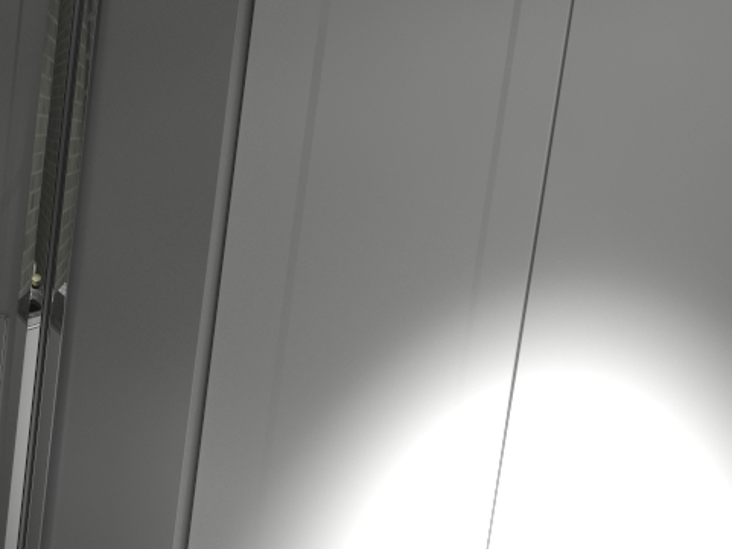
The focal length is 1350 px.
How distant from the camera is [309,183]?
2.75m

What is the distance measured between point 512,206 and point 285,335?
0.55 m

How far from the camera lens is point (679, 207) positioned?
2.43 meters

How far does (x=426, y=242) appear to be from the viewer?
2642mm

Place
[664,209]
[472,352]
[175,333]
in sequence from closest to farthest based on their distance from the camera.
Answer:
[664,209], [472,352], [175,333]

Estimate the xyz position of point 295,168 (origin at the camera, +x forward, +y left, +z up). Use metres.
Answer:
(2.76, 0.14, 0.22)

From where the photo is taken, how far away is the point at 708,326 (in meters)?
2.41

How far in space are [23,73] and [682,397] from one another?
5.24 feet

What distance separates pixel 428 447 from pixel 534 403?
24 cm

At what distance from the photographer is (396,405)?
2.67 meters

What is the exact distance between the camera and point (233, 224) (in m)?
2.83

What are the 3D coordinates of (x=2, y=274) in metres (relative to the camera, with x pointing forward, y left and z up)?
(3.05, 0.83, 0.00)

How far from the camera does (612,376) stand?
2.49 metres

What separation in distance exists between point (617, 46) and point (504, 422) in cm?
72

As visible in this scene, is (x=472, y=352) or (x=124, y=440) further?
(x=124, y=440)

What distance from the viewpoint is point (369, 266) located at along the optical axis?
8.84ft

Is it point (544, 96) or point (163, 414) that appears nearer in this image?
point (544, 96)

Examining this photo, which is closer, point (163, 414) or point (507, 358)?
point (507, 358)

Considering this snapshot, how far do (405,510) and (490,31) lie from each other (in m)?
0.94

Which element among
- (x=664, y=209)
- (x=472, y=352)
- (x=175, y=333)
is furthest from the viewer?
(x=175, y=333)

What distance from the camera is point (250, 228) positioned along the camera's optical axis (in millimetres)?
2812

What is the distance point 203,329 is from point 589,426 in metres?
0.84

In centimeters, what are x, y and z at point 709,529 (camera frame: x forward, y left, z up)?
(241, -61, -46)
